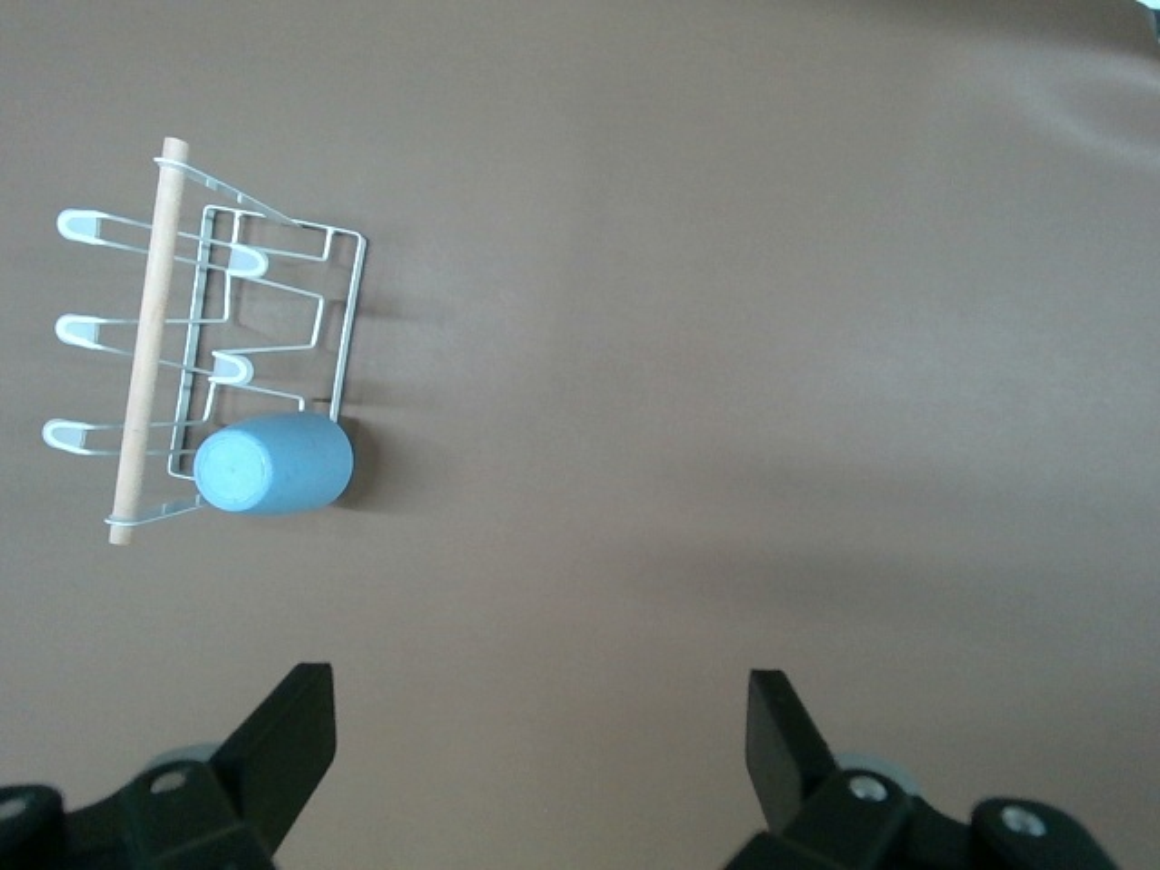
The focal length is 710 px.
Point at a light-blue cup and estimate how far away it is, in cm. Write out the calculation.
Location: (280, 463)
Edges: (194, 464), (352, 464)
Size in pixels = 352 - 194 = 158 px
Physical size: about 10.9 cm
Distance from the camera = focal length * physical size / size in pixels = 710 * 10.9 / 158 = 49.0 cm
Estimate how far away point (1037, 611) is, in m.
0.60
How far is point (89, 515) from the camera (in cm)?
59.8
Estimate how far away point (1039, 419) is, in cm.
59.2
